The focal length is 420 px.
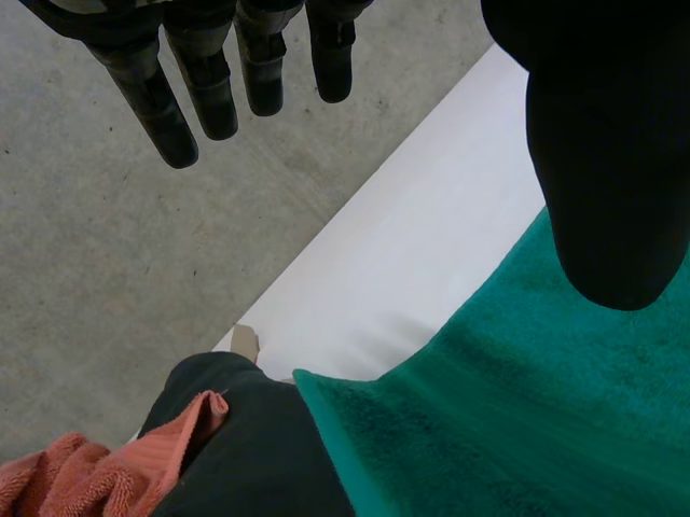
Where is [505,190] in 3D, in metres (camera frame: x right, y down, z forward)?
(0.143, -0.065, 0.380)

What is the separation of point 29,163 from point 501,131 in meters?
0.59

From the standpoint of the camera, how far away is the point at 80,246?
1.878ft

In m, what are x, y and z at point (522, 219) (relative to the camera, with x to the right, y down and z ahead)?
(0.138, -0.034, 0.331)

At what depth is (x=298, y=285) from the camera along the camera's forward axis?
585mm

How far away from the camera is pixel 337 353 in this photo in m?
0.38

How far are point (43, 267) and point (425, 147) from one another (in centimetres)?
55.7

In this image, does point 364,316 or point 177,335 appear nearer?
point 364,316

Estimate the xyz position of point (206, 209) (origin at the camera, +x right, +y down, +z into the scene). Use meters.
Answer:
(-0.209, -0.079, 0.634)

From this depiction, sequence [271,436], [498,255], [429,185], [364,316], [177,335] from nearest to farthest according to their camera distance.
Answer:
[271,436]
[498,255]
[364,316]
[429,185]
[177,335]

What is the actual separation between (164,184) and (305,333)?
1.070ft

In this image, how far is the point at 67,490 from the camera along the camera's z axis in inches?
10.26

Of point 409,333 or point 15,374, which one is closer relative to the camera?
point 409,333

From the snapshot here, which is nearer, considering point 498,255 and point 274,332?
point 498,255

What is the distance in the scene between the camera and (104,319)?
0.59m

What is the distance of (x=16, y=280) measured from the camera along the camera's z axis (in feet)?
1.80

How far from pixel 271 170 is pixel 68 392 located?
0.43 m

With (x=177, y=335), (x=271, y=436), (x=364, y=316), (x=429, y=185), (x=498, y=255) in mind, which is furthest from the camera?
(x=177, y=335)

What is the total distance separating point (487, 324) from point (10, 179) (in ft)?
1.97

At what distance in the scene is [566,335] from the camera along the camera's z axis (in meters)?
0.23

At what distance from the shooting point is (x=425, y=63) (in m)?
0.76

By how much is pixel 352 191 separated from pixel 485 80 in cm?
27.7

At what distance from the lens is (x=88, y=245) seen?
0.58 meters
